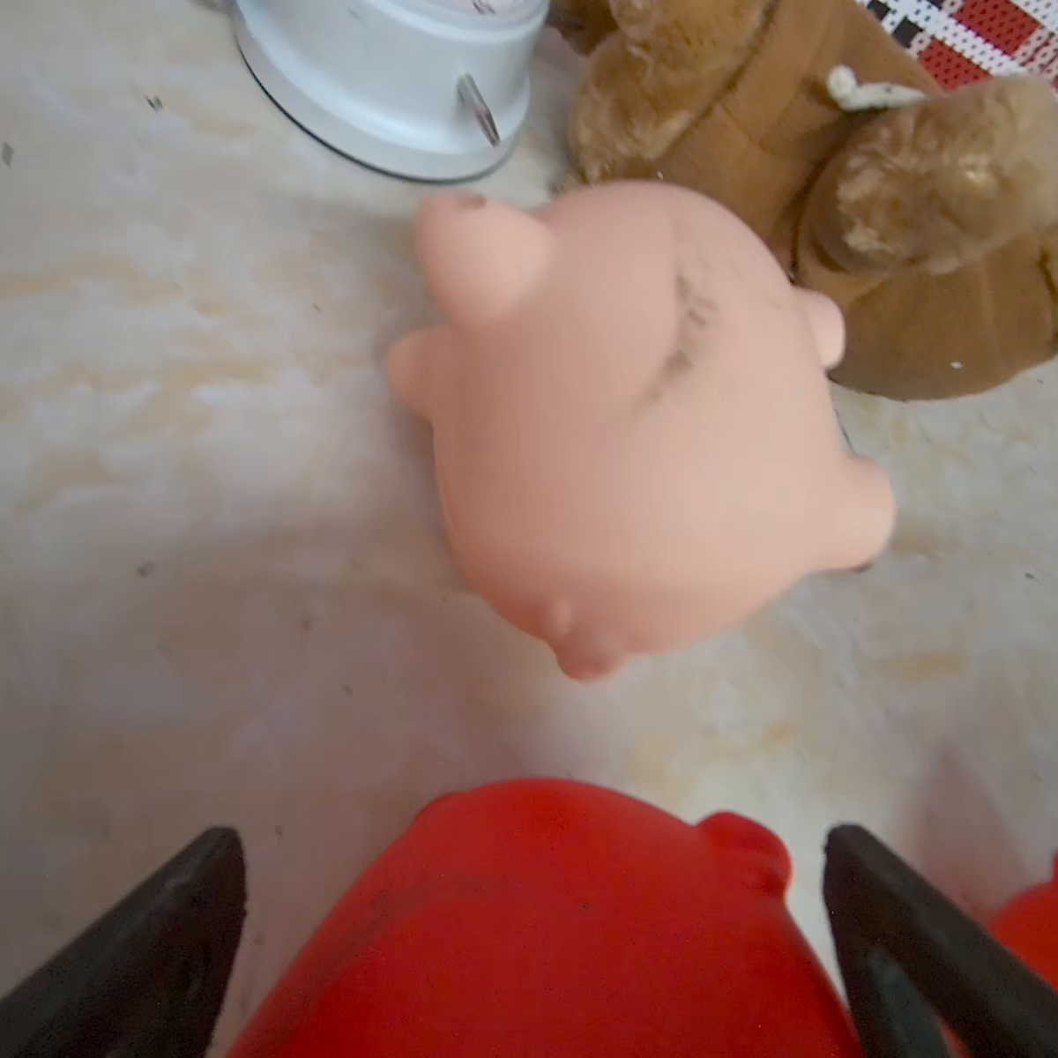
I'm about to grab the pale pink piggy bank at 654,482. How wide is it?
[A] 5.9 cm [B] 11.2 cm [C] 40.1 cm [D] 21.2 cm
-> [B] 11.2 cm
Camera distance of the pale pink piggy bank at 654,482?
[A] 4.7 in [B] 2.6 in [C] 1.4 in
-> [A] 4.7 in
